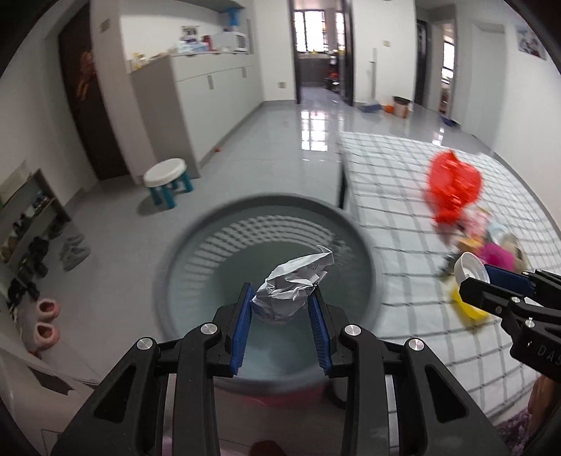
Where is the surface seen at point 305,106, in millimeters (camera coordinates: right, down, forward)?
(342, -1777, 2580)

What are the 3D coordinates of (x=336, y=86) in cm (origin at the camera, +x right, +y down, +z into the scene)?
(109.2, -292.9, 341.3)

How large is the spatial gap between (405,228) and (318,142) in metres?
1.55

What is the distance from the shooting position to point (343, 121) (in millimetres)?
2067

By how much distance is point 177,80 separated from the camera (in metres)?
0.87

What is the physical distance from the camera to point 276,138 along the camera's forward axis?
172.9cm

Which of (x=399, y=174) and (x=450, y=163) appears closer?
(x=450, y=163)

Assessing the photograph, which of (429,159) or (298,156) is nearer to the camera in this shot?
(429,159)

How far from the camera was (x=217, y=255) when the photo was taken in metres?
0.34

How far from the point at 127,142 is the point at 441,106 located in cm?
524.0

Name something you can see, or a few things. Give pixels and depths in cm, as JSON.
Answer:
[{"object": "crumpled paper ball", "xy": [293, 284], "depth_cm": 10.4}, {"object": "glossy grey floor", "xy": [267, 140], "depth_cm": 168.9}, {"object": "small white stool", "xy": [168, 181], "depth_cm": 100.9}, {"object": "grey basket", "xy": [196, 246], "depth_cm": 29.6}]

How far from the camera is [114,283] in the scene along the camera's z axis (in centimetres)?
77.2

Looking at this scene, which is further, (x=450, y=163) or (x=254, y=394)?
(x=450, y=163)

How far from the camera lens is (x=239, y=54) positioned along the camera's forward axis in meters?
1.59

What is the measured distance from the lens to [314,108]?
250.2 cm

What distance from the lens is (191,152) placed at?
1203mm

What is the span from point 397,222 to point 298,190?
896mm

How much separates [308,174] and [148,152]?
1111 mm
